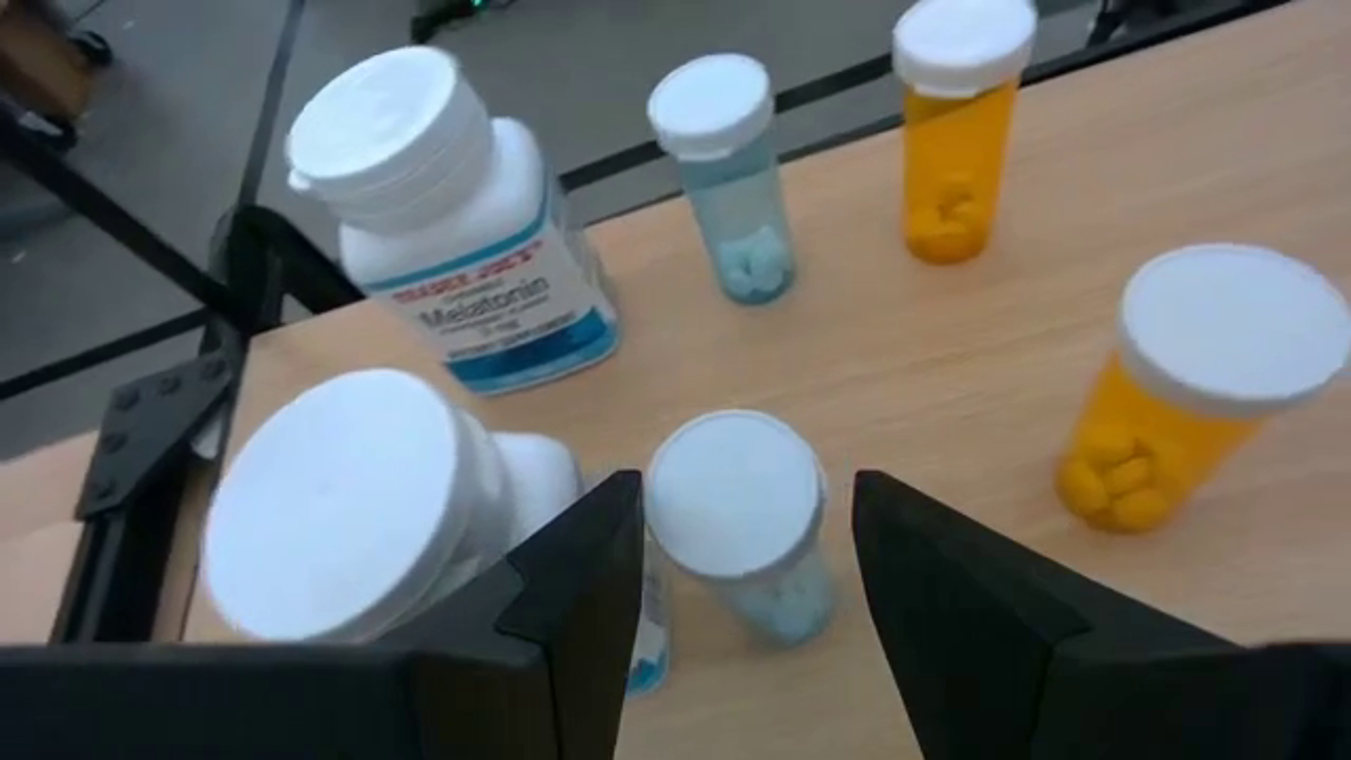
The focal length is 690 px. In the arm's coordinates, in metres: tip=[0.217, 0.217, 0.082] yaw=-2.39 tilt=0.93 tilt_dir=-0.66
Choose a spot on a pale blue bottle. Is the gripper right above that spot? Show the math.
Pale blue bottle: at (739, 524)
Where the gripper would land: (744, 506)
Error right in the picture ~ 0.000 m
Error up in the picture ~ -0.007 m
Picture right, in the arm's axes = (cos(yaw), sin(yaw)) = (cos(-2.39), sin(-2.39)) = (-0.731, -0.683)
Picture up, in the arm's axes = (-sin(yaw), cos(yaw)) = (0.683, -0.731)
Move = error right * picture right + error up * picture up = 0.000 * (-0.731, -0.683) + (-0.007) * (0.683, -0.731) = (-0.005, 0.005) m
New position = tip + move = (0.217, 0.217) + (-0.005, 0.005) = (0.212, 0.222) m
Length of the move = sqrt((-0.005)**2 + 0.005**2) = 0.007 m
Lined up (within 0.02 m)? 0.007 < 0.02, so yes
